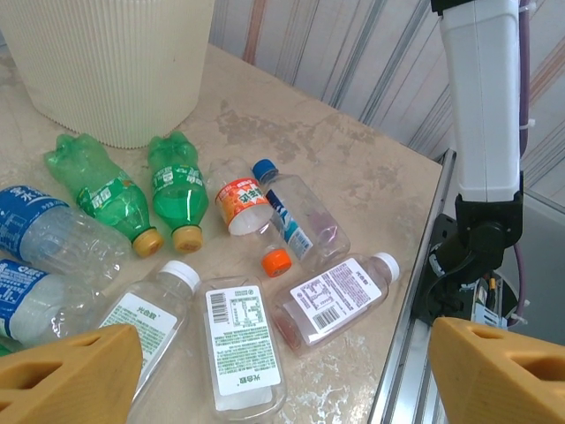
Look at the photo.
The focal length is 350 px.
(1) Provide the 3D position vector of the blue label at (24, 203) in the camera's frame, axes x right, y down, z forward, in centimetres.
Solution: (-23.3, -0.6, 31.1)
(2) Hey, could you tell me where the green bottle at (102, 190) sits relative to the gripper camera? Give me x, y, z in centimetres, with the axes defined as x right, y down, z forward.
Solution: (-18.1, -2.0, 35.3)
